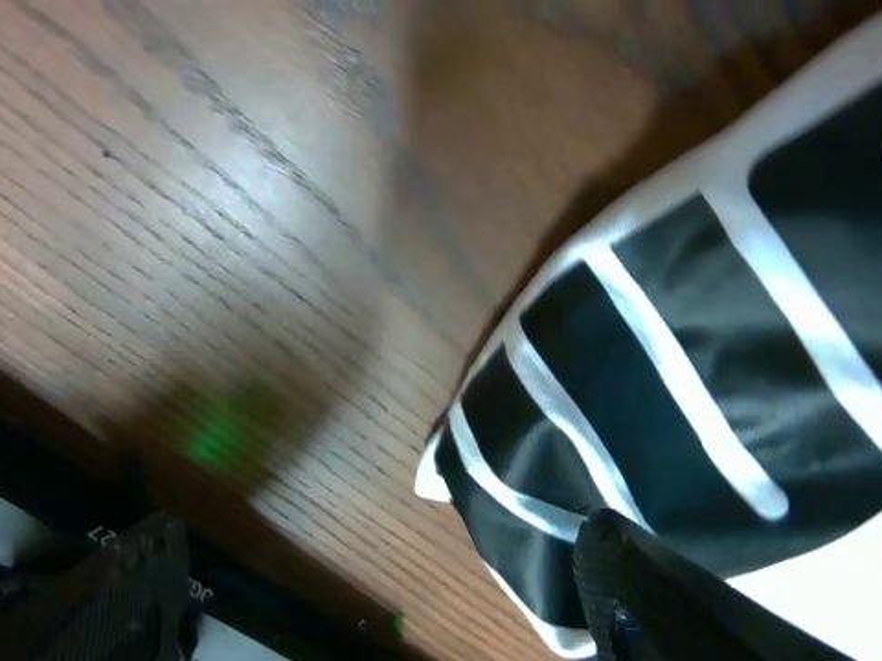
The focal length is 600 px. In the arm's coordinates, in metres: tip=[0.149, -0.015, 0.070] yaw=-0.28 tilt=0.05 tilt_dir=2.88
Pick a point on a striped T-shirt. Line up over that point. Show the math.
Striped T-shirt: pixel (748, 331)
Going straight down, the gripper lands at: (394, 320)
Offset right in the image ≈ 0.076 m
Offset up in the image ≈ 0.018 m
Image right, in the arm's axes = (cos(yaw), sin(yaw)) = (cos(-0.28), sin(-0.28)) = (0.961, -0.276)
Image up, in the arm's axes = (-sin(yaw), cos(yaw)) = (0.276, 0.961)
Move = offset right × image right + offset up × image up = 0.076 × (0.961, -0.276) + 0.018 × (0.276, 0.961) = (0.078, -0.004) m
Goal = tip + move = (0.149, -0.015) + (0.078, -0.004) = (0.227, -0.019) m
Distance to move = √(0.078² + (-0.004)²) = 0.078 m
Lined up before moving (within 0.02 m)? 0.078 ≥ 0.02, so no
